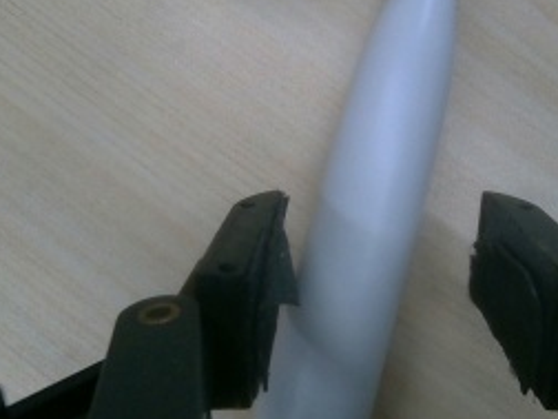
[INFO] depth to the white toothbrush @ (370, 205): 11 centimetres
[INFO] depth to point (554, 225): 8 centimetres
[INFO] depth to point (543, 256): 7 centimetres
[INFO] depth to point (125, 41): 14 centimetres
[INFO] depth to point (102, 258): 14 centimetres
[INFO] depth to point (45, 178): 14 centimetres
